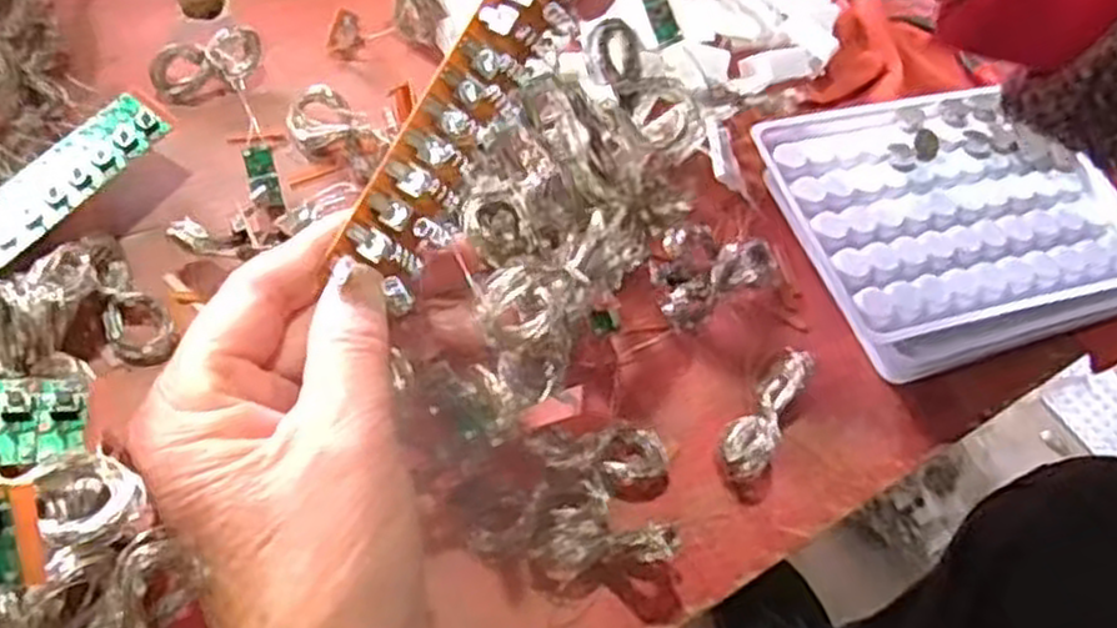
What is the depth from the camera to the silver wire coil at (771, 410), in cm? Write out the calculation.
Opposite edges: (794, 349), (733, 486)
Physical size across the view: about 4.9 cm
Apparent size = sqrt((794 - 733)^2 + (486 - 349)^2) = 150 px
Focal length: about 920 px
Distance = focal length * physical size / apparent size = 920 * 4.9 / 150 = 30.1 cm
